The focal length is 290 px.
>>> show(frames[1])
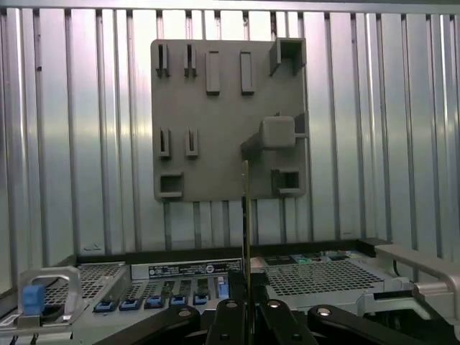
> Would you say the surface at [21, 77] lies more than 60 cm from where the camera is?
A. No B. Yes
A. No
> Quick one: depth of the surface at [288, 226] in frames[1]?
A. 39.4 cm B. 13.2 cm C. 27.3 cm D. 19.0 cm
A. 39.4 cm
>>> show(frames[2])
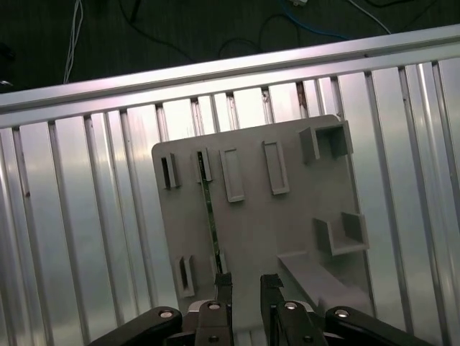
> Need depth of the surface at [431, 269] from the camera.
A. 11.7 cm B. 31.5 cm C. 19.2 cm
B. 31.5 cm
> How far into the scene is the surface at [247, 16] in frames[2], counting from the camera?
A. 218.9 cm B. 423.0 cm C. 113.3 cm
C. 113.3 cm
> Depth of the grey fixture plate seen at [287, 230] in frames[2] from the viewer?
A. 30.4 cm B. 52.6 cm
A. 30.4 cm
